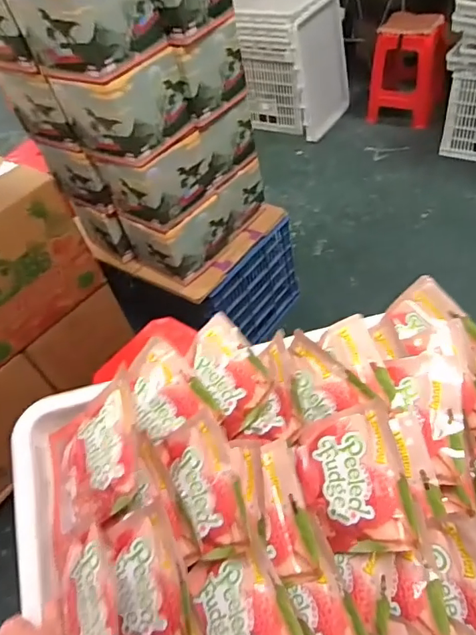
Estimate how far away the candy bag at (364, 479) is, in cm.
52.6
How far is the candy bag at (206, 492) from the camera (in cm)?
52.9
